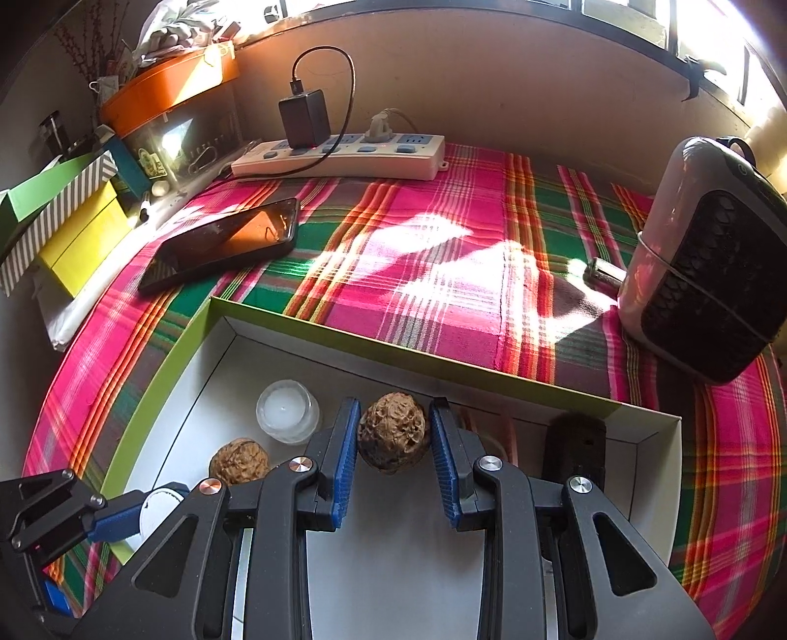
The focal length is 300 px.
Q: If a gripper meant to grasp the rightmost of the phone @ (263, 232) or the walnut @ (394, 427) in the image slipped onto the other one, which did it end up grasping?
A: the phone
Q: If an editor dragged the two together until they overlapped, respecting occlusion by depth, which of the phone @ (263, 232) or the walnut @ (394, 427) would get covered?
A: the phone
